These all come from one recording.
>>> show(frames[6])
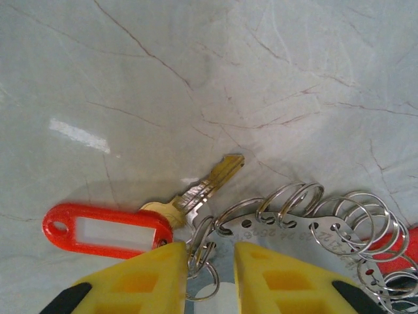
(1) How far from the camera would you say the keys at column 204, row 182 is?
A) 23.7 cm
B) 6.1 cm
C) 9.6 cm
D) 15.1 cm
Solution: C
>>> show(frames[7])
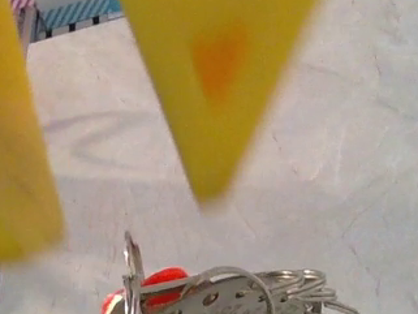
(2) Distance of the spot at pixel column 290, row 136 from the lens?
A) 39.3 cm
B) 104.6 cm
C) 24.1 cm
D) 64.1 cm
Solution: A
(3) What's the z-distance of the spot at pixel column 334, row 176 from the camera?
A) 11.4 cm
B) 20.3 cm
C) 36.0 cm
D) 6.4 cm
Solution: C
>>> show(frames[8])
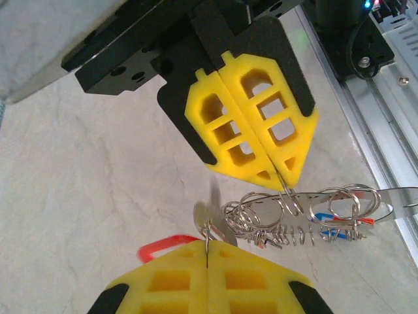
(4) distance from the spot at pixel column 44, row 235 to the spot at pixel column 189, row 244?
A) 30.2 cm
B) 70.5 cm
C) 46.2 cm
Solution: C
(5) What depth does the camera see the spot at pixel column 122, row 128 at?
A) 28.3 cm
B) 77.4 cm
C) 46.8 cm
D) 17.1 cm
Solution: C
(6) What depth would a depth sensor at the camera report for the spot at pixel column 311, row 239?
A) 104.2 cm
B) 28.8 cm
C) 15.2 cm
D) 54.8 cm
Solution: B
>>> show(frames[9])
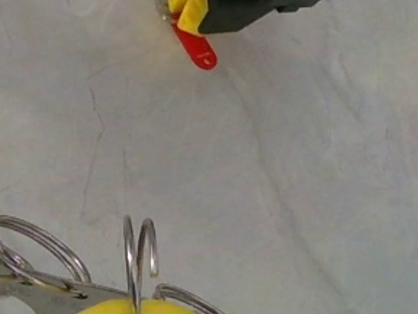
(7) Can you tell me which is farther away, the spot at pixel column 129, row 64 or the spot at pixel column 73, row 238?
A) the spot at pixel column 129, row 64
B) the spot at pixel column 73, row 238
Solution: A
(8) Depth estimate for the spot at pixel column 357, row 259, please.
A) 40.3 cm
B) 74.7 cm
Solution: A
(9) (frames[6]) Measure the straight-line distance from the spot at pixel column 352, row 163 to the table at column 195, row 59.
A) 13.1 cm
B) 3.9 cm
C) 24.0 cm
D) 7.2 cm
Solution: D
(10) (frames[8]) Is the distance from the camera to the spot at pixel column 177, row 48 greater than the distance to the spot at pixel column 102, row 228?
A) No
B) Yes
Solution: A
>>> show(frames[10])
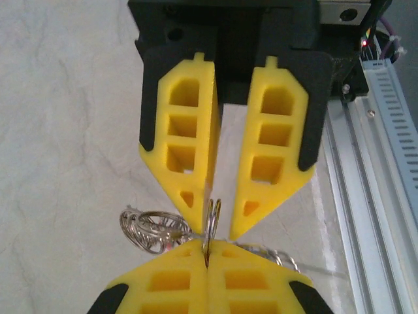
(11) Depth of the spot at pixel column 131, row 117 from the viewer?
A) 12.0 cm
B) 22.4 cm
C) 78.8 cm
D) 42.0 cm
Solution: D
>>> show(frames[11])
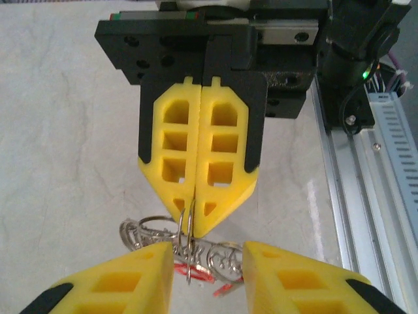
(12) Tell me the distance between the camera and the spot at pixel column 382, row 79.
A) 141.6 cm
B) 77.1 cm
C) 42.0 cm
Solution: C
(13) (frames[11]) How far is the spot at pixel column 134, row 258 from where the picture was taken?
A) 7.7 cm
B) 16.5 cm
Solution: A
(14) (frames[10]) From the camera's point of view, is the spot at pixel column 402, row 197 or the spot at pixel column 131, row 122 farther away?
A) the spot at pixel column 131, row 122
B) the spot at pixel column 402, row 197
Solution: A
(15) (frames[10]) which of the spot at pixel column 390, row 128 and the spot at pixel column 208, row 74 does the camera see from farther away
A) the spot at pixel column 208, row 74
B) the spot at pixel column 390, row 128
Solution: B
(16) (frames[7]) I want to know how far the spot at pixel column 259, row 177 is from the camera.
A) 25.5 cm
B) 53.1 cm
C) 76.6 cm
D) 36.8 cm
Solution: D
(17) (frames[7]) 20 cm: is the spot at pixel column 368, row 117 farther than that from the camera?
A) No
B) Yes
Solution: B
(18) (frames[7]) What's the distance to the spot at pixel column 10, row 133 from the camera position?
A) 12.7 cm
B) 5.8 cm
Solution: B
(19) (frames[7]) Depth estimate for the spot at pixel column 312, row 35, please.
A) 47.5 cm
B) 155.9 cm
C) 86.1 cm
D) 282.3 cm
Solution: A
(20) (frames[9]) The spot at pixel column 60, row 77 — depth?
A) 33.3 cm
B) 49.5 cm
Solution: A
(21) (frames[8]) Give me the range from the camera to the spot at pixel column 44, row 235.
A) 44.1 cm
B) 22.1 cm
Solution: A
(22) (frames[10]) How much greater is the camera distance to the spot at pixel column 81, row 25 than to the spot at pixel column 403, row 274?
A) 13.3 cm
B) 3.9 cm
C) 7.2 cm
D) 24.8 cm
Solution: D
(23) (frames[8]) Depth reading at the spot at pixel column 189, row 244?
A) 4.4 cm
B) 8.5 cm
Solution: B
